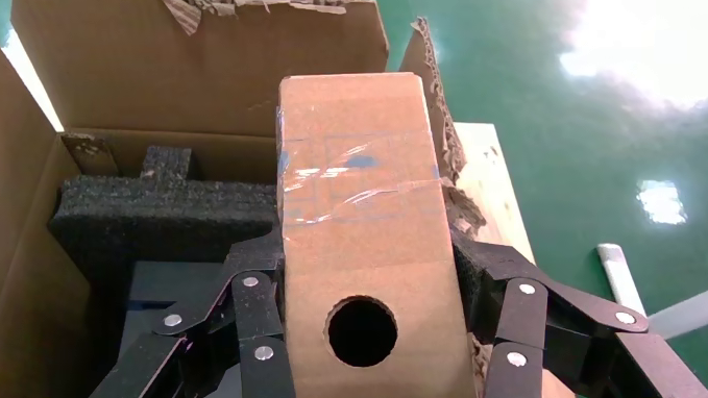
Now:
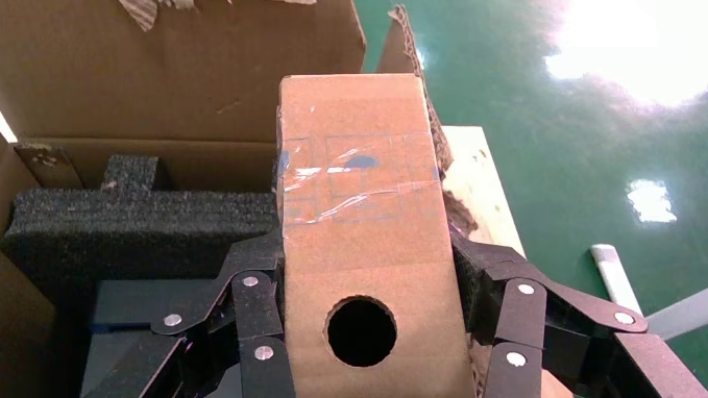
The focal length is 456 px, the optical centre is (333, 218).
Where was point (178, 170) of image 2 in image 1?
[209, 160]
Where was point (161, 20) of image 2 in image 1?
[203, 25]
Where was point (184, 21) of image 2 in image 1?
[224, 27]
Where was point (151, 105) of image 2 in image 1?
[188, 101]
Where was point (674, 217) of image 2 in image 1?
[682, 219]
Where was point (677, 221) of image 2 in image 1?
[685, 223]
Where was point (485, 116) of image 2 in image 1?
[497, 113]
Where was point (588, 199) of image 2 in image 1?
[597, 199]
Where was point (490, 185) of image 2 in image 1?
[500, 182]
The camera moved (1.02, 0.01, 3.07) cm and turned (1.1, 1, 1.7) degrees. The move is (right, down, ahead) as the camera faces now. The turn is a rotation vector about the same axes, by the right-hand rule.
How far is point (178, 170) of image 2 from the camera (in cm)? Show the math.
Match in image 1: (209, 160)
Lens distortion: small
With the camera's turn undone = (209, 160) rotated by (-1.1, -1, -1.7) degrees = (199, 172)
Parallax in x = 199 − 178 = 21 px
Pixels from centre = 199 − 333 = -134 px
Depth = (focal length × move right − pixels from centre × move ahead) ÷ parallax = (456 × 1.02 − (-134) × 3.07) ÷ 21 = (465.12 − (-411.38)) ÷ 21 = 876.5 ÷ 21 = 41.7 cm
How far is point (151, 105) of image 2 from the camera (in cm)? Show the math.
Match in image 1: (188, 101)
Lens distortion: small
With the camera's turn undone = (188, 101) rotated by (-1.1, -1, -1.7) degrees = (177, 114)
Parallax in x = 177 − 151 = 26 px
Pixels from centre = 177 − 333 = -156 px
Depth = (focal length × move right − pixels from centre × move ahead) ÷ parallax = (456 × 1.02 − (-156) × 3.07) ÷ 26 = (465.12 − (-478.92)) ÷ 26 = 944.04 ÷ 26 = 36.3 cm
